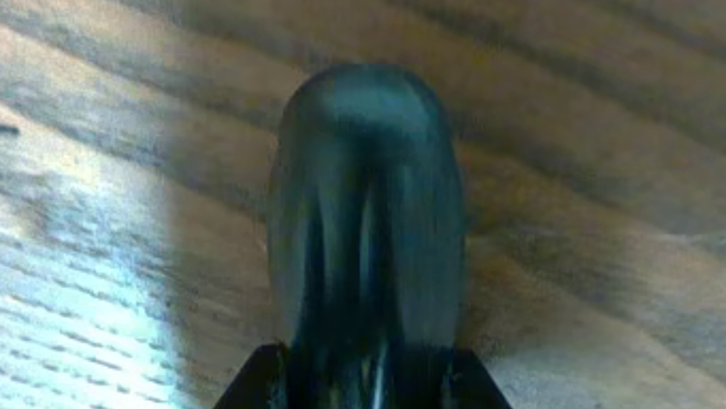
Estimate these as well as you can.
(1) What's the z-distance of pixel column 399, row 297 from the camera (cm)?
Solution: 8.3 cm or so.
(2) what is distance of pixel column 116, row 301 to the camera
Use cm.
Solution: Maybe 10.2 cm.
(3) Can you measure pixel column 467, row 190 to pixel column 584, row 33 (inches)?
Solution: Estimated: 1.0 in.
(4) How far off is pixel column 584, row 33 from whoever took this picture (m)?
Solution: About 0.089 m.
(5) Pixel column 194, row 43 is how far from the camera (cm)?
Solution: Roughly 9.2 cm from the viewpoint.
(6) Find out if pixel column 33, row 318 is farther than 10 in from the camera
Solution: No.
